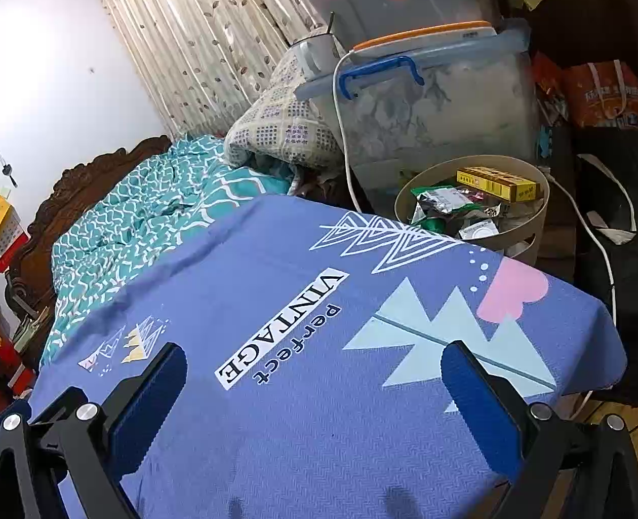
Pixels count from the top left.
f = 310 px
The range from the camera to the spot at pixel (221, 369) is thirty centimetres.
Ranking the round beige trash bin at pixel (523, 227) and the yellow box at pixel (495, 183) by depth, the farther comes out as the yellow box.
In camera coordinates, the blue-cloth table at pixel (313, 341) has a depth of twenty-seven centimetres.
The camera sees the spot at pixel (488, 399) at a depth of eight centimetres.
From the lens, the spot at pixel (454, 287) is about twenty-five centimetres away.
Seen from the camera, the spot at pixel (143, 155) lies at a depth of two hundred nine centimetres.
